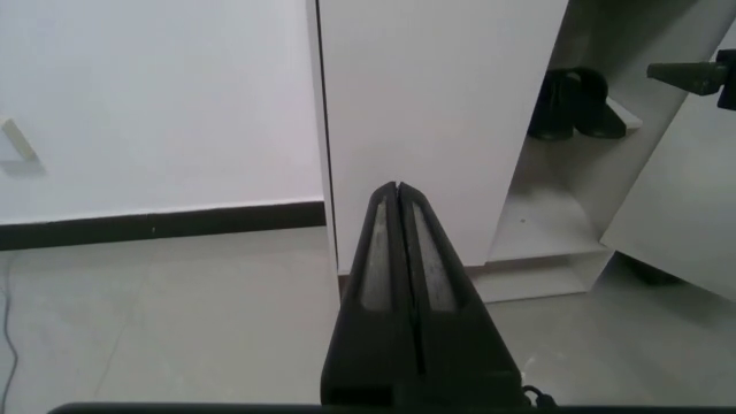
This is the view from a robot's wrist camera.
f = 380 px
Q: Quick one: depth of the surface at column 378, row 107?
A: about 0.475 m
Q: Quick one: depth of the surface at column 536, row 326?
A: about 0.791 m
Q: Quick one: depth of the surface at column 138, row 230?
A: about 0.876 m
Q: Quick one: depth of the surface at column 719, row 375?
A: about 0.733 m
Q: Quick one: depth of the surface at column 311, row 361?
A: about 0.714 m
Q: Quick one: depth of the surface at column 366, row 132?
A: about 0.496 m
